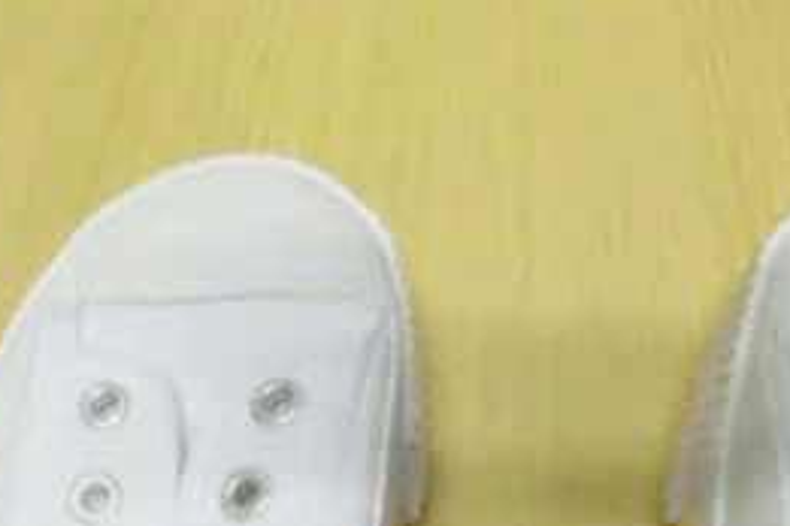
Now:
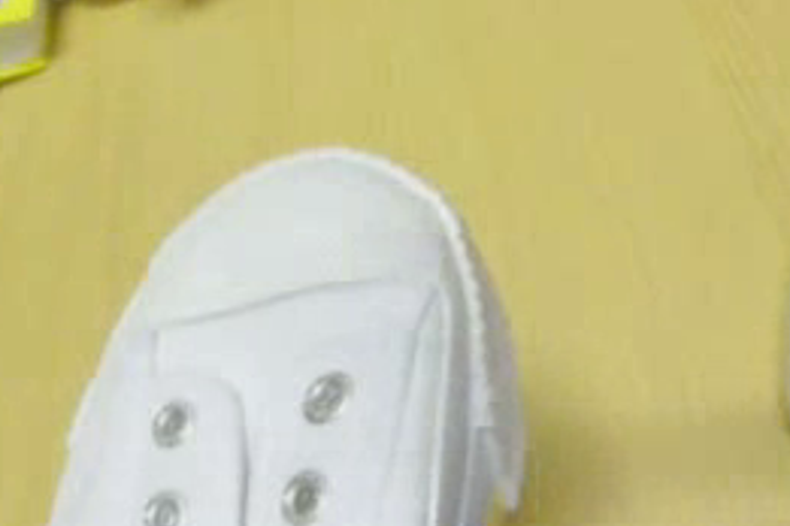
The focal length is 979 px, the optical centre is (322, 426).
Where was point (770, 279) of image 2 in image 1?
[665, 303]
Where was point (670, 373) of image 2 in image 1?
[482, 398]
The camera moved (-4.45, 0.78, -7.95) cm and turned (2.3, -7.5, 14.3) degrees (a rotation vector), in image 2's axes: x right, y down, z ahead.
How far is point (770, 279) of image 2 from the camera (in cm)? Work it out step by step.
In image 1: (665, 303)
Lens distortion: too large to triangulate
Depth by eye ≈ 26.8 cm
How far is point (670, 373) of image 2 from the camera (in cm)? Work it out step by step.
In image 1: (482, 398)
Lens distortion: too large to triangulate
Depth by eye ≈ 26.8 cm
